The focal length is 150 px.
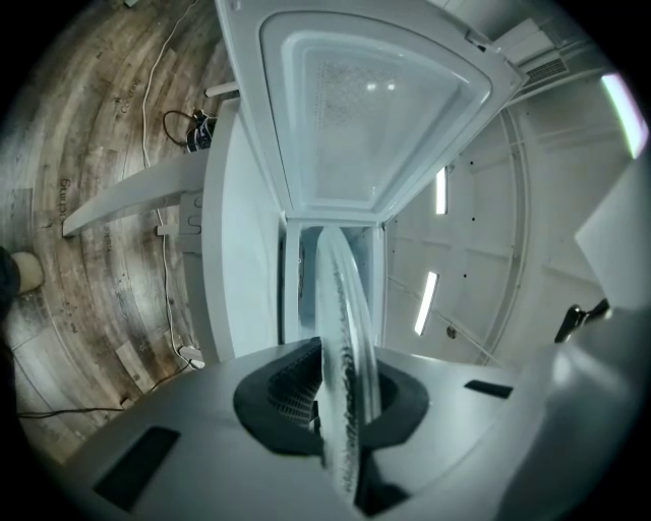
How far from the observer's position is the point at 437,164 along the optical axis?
155 mm

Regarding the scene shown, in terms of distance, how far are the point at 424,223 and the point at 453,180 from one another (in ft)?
4.104

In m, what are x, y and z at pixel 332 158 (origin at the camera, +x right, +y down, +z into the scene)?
(0.007, -0.138, 0.183)

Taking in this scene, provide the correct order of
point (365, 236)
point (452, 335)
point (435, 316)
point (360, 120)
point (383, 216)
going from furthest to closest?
point (435, 316), point (452, 335), point (365, 236), point (383, 216), point (360, 120)

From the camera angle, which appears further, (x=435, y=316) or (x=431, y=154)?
(x=435, y=316)

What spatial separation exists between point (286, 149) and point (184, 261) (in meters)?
0.178

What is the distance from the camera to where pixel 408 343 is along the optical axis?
324.3 cm

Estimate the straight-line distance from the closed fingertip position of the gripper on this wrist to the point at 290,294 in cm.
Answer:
23.3

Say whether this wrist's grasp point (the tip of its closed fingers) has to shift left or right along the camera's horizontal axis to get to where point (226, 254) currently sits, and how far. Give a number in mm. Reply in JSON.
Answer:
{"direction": "left", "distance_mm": 103}

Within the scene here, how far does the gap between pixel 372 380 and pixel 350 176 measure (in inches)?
9.66

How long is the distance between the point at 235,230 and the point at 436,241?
384.0cm

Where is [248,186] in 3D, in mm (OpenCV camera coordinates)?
(-98, -93, 169)

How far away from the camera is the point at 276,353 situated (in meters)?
0.081

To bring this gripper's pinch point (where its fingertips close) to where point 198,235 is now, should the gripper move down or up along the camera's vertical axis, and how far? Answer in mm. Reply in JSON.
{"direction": "up", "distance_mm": 81}

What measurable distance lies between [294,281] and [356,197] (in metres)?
0.214

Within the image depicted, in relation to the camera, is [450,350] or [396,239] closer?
[450,350]

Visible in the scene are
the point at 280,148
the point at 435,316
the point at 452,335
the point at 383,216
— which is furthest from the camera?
the point at 435,316

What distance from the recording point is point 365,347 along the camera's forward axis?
0.077 metres

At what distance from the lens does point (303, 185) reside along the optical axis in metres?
0.240

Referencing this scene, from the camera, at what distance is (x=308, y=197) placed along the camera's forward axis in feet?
0.904

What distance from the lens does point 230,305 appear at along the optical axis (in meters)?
0.134

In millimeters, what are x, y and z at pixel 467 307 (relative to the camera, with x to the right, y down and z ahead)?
(2509, 835, 2108)

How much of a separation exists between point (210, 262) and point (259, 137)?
0.146 meters

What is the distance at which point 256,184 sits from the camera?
194 mm

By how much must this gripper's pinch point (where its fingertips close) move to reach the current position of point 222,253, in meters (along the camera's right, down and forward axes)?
(-0.102, -0.060, 0.012)

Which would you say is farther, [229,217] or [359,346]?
[229,217]

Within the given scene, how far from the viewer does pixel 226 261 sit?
0.130 metres
